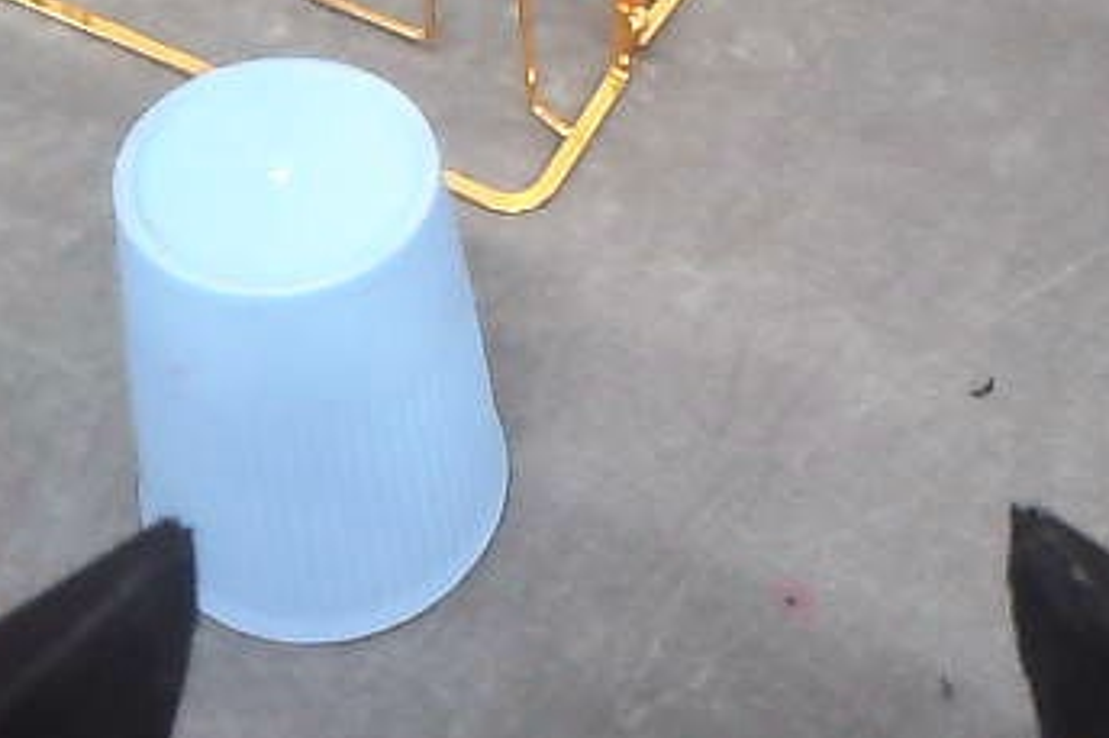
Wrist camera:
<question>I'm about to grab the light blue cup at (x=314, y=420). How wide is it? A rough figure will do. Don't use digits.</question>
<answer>Seven centimetres.</answer>
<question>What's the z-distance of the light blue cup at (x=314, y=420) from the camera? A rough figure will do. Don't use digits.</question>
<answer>Twenty-six centimetres.</answer>
